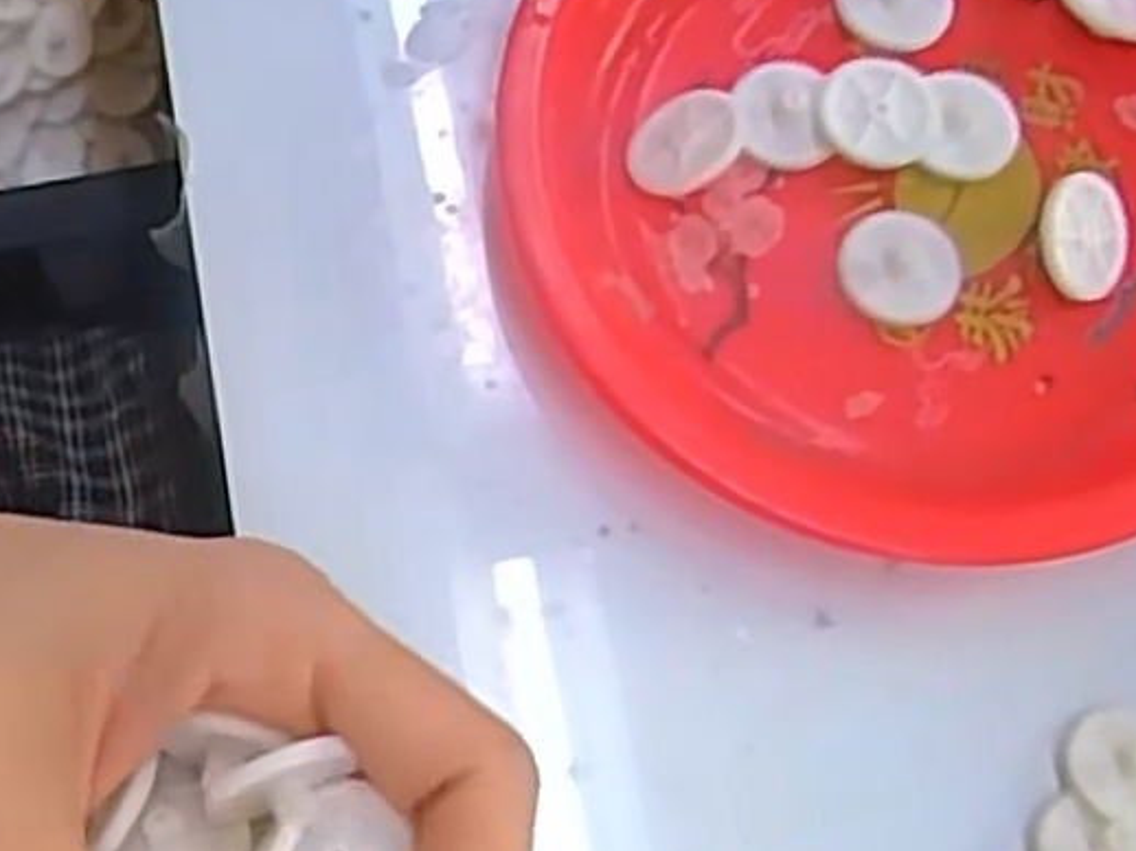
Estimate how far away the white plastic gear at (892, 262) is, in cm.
27.5
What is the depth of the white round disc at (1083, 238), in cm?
27.2
